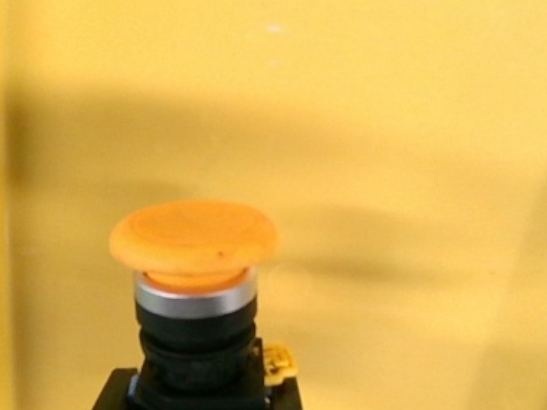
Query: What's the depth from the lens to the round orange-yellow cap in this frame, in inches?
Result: 5 inches
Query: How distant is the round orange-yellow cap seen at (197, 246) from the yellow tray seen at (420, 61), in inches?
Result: 4 inches
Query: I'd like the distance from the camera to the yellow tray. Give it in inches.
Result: 7 inches
